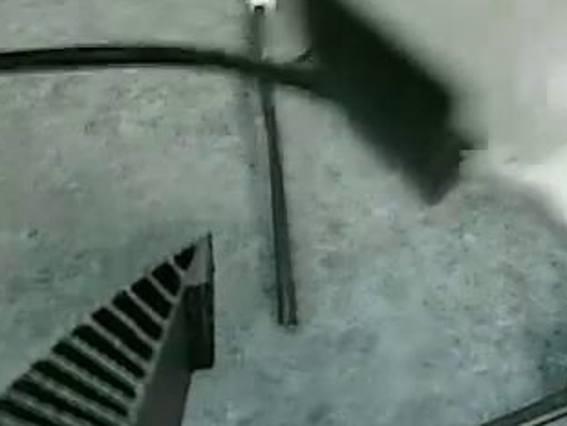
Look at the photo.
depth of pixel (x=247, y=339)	9.2 inches
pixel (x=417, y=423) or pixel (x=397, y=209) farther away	pixel (x=397, y=209)
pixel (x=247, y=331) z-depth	9.2 inches
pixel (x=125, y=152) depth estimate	11.2 inches
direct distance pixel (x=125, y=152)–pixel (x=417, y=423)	5.3 inches
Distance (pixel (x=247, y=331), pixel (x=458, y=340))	2.2 inches
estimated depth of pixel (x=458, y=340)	8.6 inches
